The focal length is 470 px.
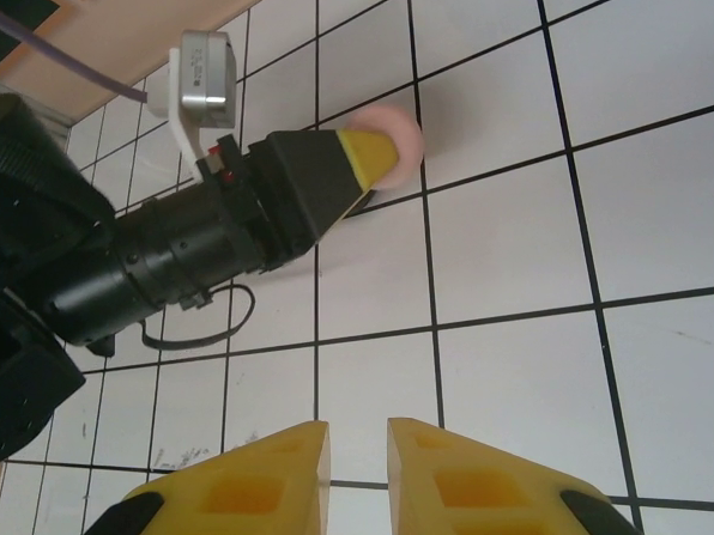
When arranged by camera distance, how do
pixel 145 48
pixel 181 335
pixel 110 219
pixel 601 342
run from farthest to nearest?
pixel 145 48
pixel 181 335
pixel 601 342
pixel 110 219

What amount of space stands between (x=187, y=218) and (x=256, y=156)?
45 millimetres

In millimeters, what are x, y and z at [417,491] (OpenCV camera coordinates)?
(8, 30, 64)

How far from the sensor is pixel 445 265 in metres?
0.326

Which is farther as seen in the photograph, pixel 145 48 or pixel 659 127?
pixel 145 48

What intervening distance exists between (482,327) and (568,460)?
0.288 ft

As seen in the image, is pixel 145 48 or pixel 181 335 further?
pixel 145 48

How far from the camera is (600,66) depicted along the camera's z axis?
0.989 ft

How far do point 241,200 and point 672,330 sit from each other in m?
0.227

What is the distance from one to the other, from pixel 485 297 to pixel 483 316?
1.2 centimetres

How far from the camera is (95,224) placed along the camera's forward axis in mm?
208

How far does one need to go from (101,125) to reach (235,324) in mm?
463

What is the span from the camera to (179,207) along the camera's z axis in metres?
0.221

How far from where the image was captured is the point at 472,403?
291mm

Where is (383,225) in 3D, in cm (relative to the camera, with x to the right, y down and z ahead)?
(2.0, -3.2, 36.3)

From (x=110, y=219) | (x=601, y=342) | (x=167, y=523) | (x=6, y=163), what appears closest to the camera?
(x=167, y=523)

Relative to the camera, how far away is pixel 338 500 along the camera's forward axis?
32.4 centimetres

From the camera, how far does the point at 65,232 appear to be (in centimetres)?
19.8

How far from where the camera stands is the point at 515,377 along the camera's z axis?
282 mm

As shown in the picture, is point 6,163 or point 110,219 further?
point 110,219

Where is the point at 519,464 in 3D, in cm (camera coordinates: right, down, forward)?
(2.4, 3.0, 7.1)

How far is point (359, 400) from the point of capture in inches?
13.19

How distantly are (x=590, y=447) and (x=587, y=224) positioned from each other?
0.125 meters
